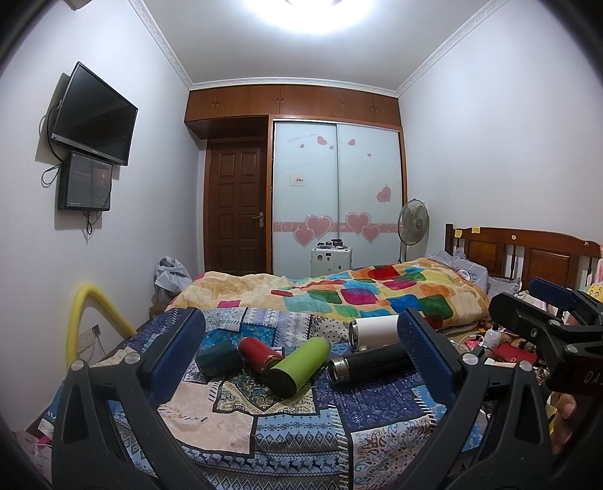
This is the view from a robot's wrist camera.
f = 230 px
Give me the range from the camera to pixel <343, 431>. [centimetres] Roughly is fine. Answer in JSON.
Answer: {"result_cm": 25}
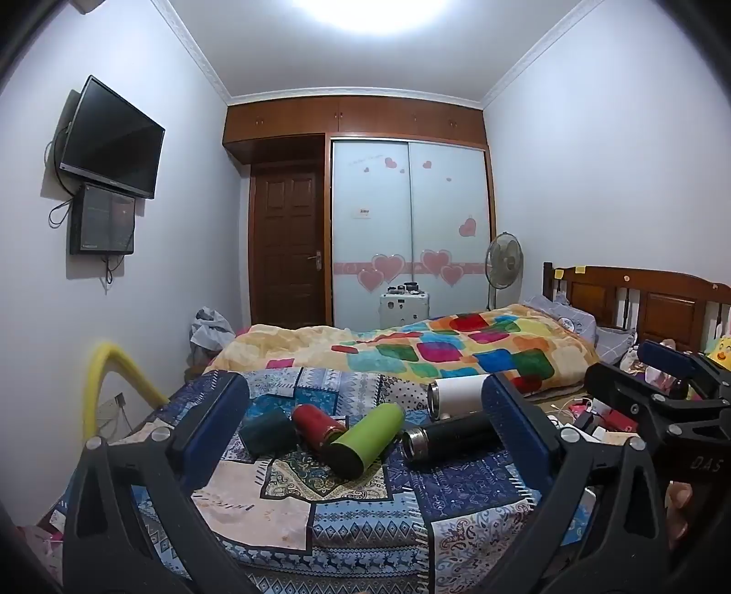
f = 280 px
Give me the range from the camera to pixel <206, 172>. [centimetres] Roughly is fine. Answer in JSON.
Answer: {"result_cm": 187}
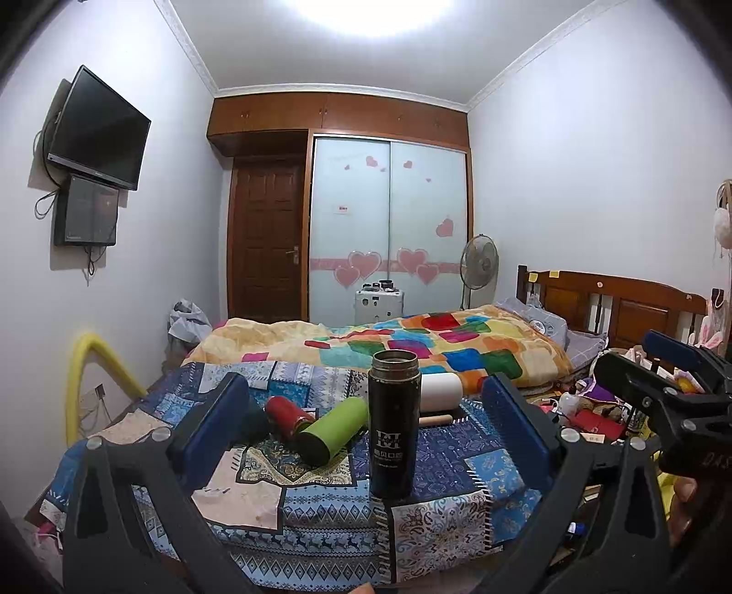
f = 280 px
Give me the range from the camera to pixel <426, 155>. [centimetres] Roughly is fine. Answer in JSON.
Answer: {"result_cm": 233}
